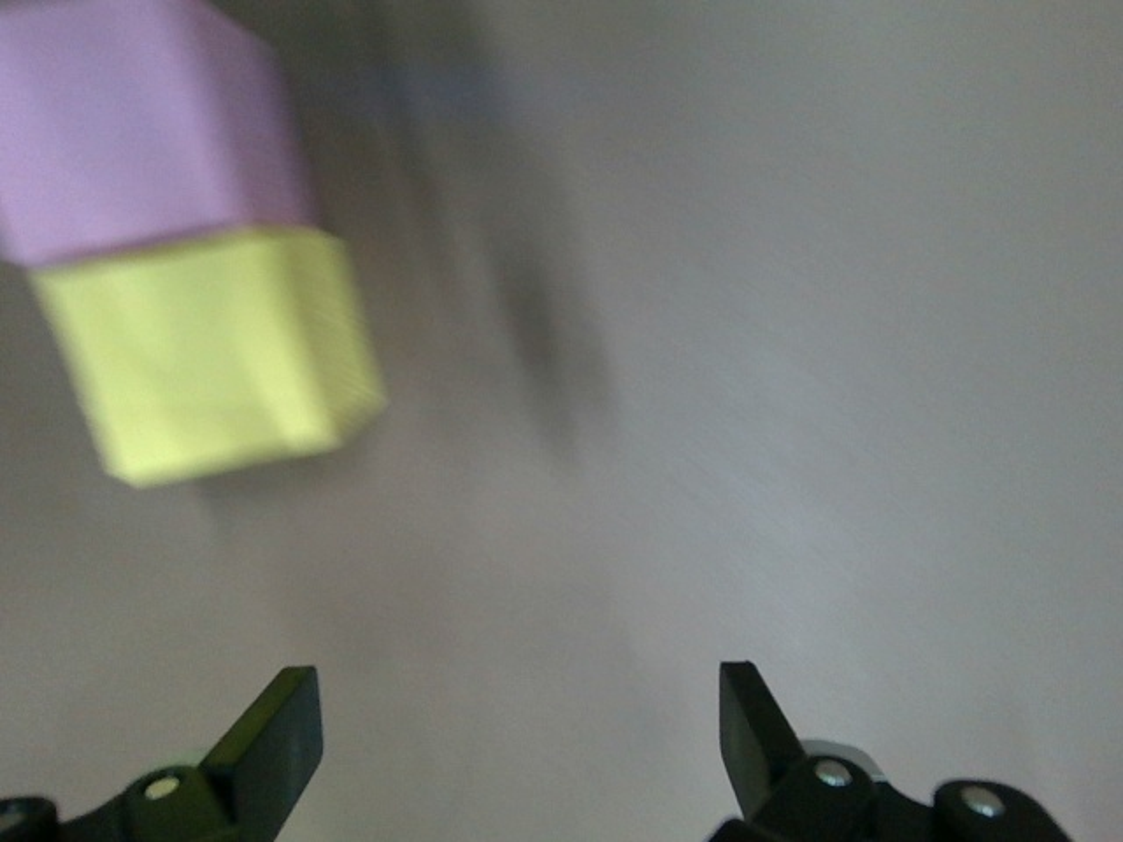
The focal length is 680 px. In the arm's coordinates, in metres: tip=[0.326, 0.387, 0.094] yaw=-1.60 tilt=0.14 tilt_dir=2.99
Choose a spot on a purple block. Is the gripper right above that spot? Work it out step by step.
Purple block: at (150, 130)
Spot straight below the gripper: (538, 517)
Gap right in the image ≈ -0.093 m
Gap up in the image ≈ 0.129 m
Image right, in the arm's axes = (cos(yaw), sin(yaw)) = (cos(-1.60), sin(-1.60)) = (-0.029, -1.000)
Image up, in the arm's axes = (-sin(yaw), cos(yaw)) = (1.000, -0.029)
Move = gap right * image right + gap up * image up = -0.093 * (-0.029, -1.000) + 0.129 * (1.000, -0.029) = (0.132, 0.089) m
Goal = tip + move = (0.326, 0.387) + (0.132, 0.089) = (0.458, 0.476) m
Distance to move = sqrt(0.132^2 + 0.089^2) = 0.159 m
Lined up (within 0.02 m)? 0.159 >= 0.02, so no
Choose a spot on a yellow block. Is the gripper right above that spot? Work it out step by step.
Yellow block: at (216, 351)
Spot straight below the gripper: (538, 517)
Gap right in the image ≈ -0.079 m
Gap up in the image ≈ 0.074 m
Image right, in the arm's axes = (cos(yaw), sin(yaw)) = (cos(-1.60), sin(-1.60)) = (-0.029, -1.000)
Image up, in the arm's axes = (-sin(yaw), cos(yaw)) = (1.000, -0.029)
Move = gap right * image right + gap up * image up = -0.079 * (-0.029, -1.000) + 0.074 * (1.000, -0.029) = (0.076, 0.077) m
Goal = tip + move = (0.326, 0.387) + (0.076, 0.077) = (0.402, 0.464) m
Distance to move = sqrt(0.076^2 + 0.077^2) = 0.108 m
Lined up (within 0.02 m)? 0.108 >= 0.02, so no
